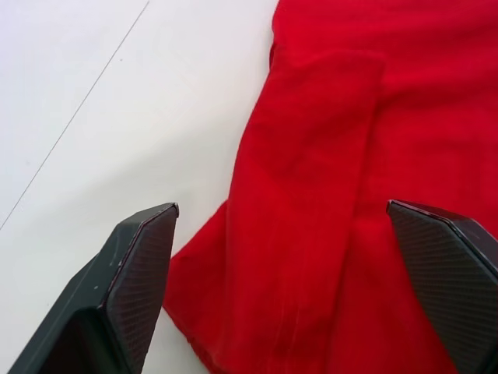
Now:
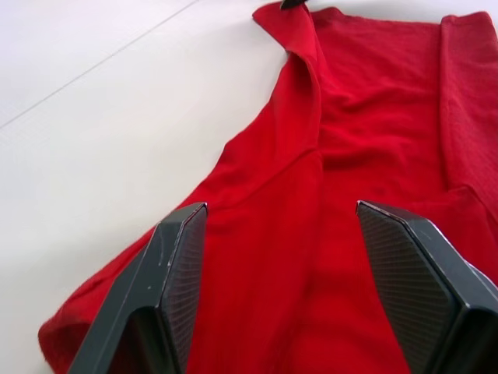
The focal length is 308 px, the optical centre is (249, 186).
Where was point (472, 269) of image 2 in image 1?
on the gripper
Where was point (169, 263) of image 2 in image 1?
on the gripper
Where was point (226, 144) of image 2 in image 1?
moved
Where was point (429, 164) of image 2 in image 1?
out of view
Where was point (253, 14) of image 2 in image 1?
out of view
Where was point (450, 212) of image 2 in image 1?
out of view
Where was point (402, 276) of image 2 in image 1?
on the gripper
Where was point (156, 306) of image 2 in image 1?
on the gripper
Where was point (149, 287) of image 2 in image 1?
on the gripper
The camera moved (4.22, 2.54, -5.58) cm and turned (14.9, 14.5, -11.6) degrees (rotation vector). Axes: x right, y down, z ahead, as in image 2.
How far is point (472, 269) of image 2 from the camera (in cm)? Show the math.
In image 1: it moves with the camera, so can't triangulate
Depth by eye ≈ 6.0 cm
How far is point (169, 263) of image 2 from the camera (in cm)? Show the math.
In image 1: it moves with the camera, so can't triangulate
Depth by eye ≈ 6.4 cm
